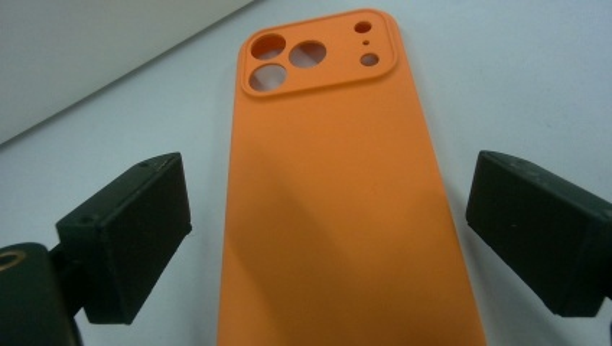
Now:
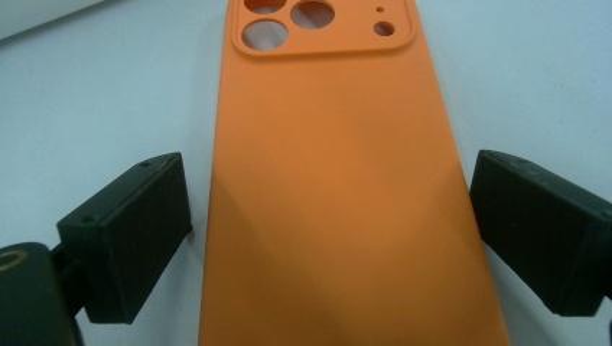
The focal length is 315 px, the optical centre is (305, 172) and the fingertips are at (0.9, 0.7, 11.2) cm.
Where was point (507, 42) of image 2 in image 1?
[493, 55]
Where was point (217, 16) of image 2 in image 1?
[230, 66]
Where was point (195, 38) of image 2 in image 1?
[214, 86]
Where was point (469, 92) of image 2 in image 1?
[457, 106]
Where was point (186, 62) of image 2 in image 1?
[208, 107]
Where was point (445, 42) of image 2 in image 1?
[432, 62]
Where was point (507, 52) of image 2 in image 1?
[493, 64]
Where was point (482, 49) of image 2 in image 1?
[469, 64]
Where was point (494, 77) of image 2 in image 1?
[481, 89]
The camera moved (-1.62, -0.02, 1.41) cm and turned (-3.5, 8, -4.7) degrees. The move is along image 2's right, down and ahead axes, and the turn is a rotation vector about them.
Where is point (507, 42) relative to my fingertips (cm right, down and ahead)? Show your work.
In image 1: (493, 55)
Lens distortion: small
Without the rotation = (493, 55) rotated by (3.5, -8, 4.7) degrees = (450, 55)
Parallax in x = 450 - 507 = -57 px
Pixels from centre = 450 - 305 = 145 px
Depth = (focal length × move right - pixels from centre × move ahead) / parallax = (315 × (-1.62) - 145 × 1.41) / (-57) = (-510.3 - 204.45) / (-57) = -714.75 / (-57) = 12.5 cm
Right of the camera = (x - centre x) × depth / focal length = (507 - 305) × 12.5 / 315 = 8.0 cm
Down from the camera = (y - centre y) × depth / focal length = (42 - 172) × 12.5 / 315 = -5.2 cm
Offset = (right, down, depth) - fingertips = (8.0, -5.2, 12.5) - (0.9, 0.7, 11.2) = (7.1, -5.9, 1.3) cm
Between the fingers? no
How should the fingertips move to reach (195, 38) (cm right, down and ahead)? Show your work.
In image 1: (214, 86)
Lens distortion: small
Without the rotation = (214, 86) rotated by (3.5, -8, 4.7) degrees = (171, 50)
Parallax in x = 171 - 195 = -24 px
Pixels from centre = 171 - 305 = -134 px
Depth = (focal length × move right - pixels from centre × move ahead) / parallax = (315 × (-1.62) - (-134) × 1.41) / (-24) = (-510.3 - (-188.94)) / (-24) = -321.36 / (-24) = 13.4 cm
Right of the camera = (x - centre x) × depth / focal length = (195 - 305) × 13.4 / 315 = -4.7 cm
Down from the camera = (y - centre y) × depth / focal length = (38 - 172) × 13.4 / 315 = -5.7 cm
Offset = (right, down, depth) - fingertips = (-4.7, -5.7, 13.4) - (0.9, 0.7, 11.2) = (-5.6, -6.4, 2.2) cm
Between the fingers? no
